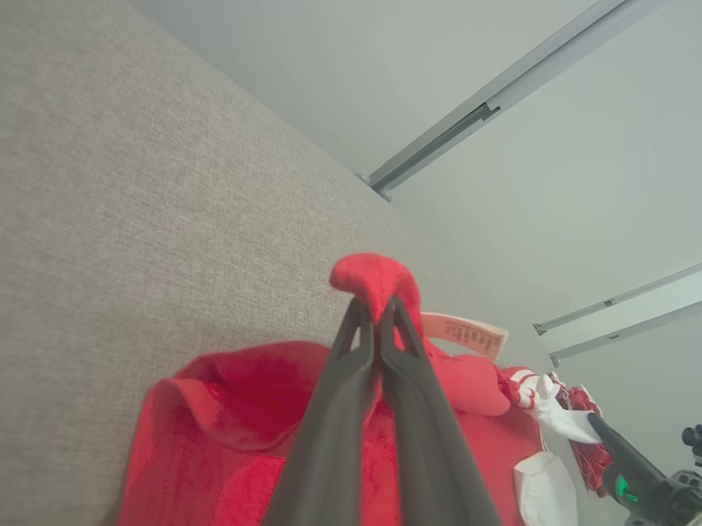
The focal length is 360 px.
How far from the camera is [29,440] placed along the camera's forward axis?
4.18 inches

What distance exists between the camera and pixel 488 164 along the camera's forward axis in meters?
0.727

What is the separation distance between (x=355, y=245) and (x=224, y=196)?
0.117 metres

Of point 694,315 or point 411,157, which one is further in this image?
point 694,315

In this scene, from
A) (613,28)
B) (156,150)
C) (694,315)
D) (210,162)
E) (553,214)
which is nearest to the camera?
(156,150)

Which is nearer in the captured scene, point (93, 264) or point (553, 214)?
point (93, 264)

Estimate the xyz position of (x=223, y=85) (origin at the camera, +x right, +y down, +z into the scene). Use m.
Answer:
(-0.095, -0.134, 0.280)

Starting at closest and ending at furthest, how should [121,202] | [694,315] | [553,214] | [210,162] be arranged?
[121,202] < [210,162] < [553,214] < [694,315]

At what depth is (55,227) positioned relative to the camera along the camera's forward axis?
0.141m

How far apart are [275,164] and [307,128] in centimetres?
38.7

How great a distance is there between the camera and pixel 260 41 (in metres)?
0.509

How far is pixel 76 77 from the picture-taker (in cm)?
18.2

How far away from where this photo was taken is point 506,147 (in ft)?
2.286

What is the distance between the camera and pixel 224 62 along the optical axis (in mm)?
528

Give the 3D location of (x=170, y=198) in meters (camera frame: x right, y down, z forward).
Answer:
(-0.089, -0.033, 0.186)

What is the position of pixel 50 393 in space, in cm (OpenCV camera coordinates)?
(-9.4, 4.1, 11.5)

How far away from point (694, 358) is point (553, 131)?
884 millimetres

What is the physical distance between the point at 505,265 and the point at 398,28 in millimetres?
718

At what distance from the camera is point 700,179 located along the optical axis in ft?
2.543

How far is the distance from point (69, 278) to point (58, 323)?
0.058ft

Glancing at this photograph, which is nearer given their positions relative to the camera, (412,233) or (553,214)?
(412,233)

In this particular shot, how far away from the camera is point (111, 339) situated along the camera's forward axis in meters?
0.136

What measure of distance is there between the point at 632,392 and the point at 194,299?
1.339 m
